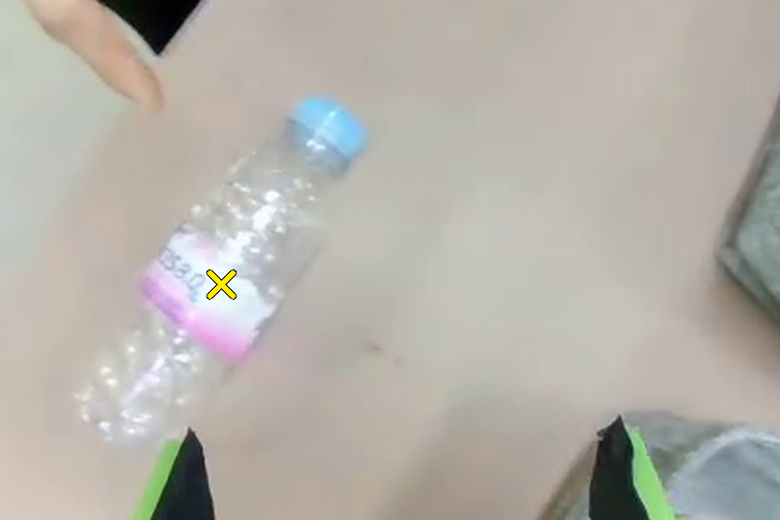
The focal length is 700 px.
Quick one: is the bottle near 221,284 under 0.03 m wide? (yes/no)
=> no
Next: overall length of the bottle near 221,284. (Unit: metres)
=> approx. 0.170 m
